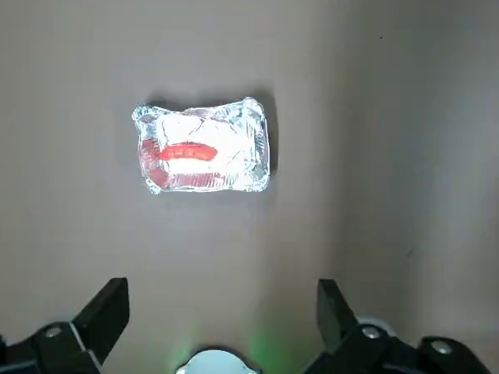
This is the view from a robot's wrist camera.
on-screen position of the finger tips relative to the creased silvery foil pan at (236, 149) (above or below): below
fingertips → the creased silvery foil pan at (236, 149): 42.9 centimeters
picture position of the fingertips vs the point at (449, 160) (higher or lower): lower
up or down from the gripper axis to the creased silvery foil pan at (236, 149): up
